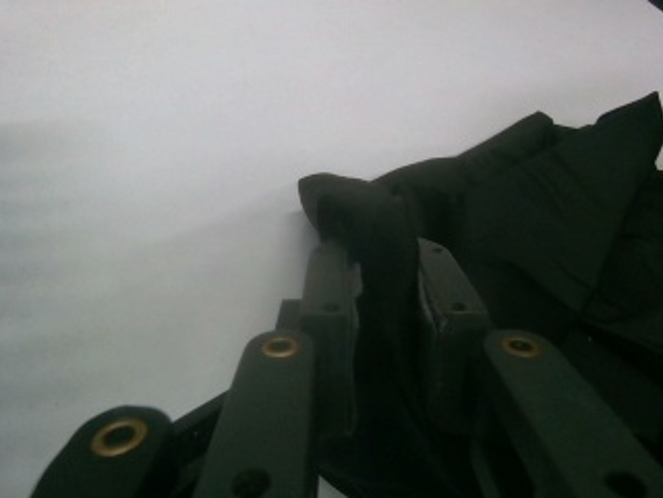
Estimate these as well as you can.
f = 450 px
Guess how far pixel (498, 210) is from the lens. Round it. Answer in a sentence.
The scene depth at pixel (498, 210) is 19 centimetres.
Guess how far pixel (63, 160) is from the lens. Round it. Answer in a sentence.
The scene depth at pixel (63, 160) is 19 centimetres.
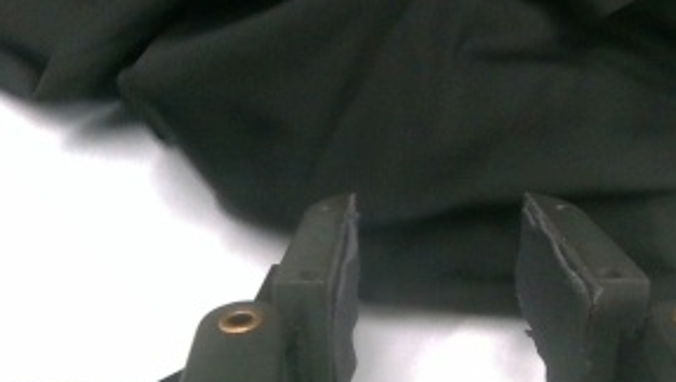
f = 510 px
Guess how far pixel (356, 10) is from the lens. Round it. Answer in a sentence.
The scene depth at pixel (356, 10) is 16 centimetres.
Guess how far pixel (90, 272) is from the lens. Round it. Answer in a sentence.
The scene depth at pixel (90, 272) is 12 centimetres.
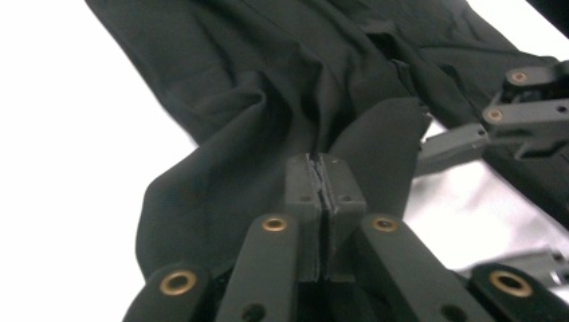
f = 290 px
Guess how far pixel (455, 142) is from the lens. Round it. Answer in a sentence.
The scene depth at pixel (455, 142) is 14 centimetres.
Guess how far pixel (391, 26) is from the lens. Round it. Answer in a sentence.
The scene depth at pixel (391, 26) is 21 centimetres.
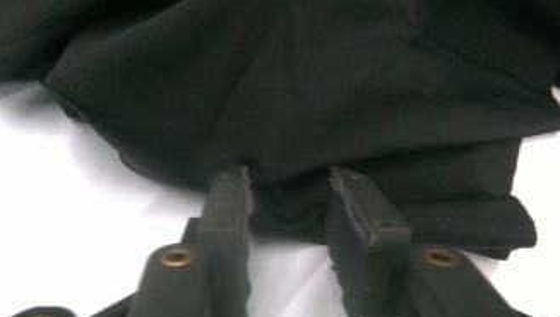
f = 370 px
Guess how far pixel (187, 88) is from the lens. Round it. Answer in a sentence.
The scene depth at pixel (187, 88) is 10 centimetres.
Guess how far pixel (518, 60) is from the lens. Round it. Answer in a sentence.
The scene depth at pixel (518, 60) is 17 centimetres.
